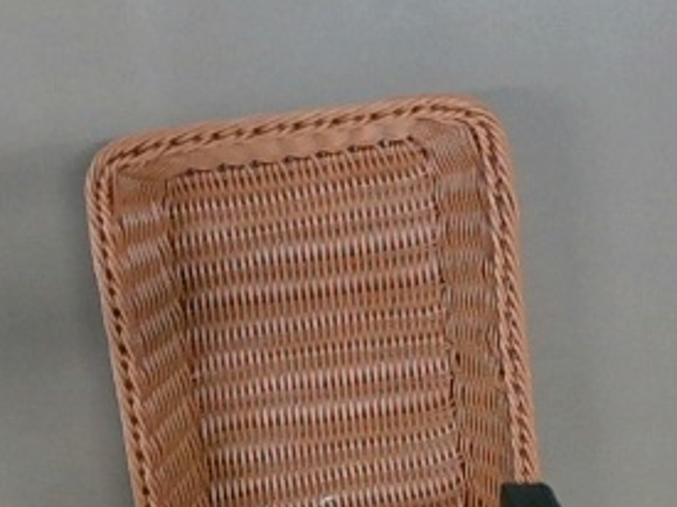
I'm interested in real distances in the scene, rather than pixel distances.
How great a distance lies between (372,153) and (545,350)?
0.562 ft

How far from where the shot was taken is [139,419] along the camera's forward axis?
1.908 feet

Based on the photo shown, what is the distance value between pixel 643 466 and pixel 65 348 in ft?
1.273

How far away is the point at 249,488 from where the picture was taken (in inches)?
25.52

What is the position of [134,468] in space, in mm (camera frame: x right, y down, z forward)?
(-125, 130, 588)

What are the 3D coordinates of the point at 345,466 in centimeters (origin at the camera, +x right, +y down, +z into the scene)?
(0.4, 13.9, 64.5)

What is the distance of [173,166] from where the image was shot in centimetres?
58.4

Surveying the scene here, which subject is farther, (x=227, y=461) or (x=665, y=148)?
(x=227, y=461)

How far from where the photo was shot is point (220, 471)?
645 millimetres

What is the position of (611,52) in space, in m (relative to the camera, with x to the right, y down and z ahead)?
(0.168, -0.124, 0.588)

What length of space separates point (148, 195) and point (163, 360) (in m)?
0.104

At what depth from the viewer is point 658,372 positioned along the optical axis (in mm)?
639

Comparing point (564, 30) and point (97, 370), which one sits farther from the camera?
point (97, 370)

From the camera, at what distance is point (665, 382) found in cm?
64.1

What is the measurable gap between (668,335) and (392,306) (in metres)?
0.179

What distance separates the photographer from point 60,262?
0.610 m

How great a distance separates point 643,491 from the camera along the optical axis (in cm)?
65.8

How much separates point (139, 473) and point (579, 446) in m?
0.286

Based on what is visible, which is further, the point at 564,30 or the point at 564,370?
the point at 564,370

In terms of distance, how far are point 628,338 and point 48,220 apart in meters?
0.382

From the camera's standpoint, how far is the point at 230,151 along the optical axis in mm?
582
